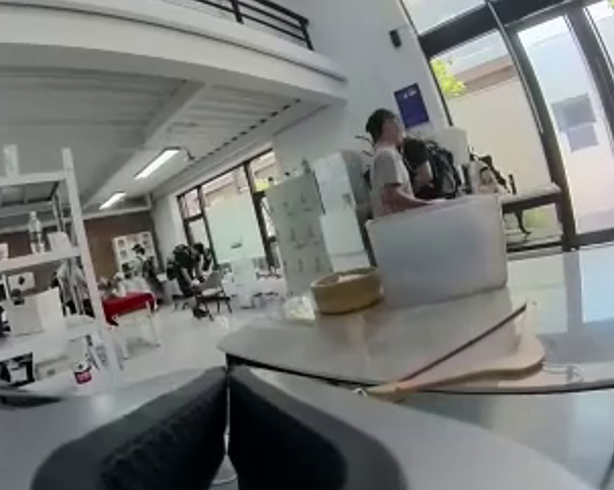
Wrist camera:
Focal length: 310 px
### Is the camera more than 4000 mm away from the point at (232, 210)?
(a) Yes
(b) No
(a)

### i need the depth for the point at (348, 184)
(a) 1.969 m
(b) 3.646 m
(b)

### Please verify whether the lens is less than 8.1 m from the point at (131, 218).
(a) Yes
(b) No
(a)

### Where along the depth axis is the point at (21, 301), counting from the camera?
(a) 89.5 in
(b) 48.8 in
(b)

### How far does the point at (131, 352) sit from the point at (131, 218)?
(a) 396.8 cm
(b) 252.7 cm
(b)

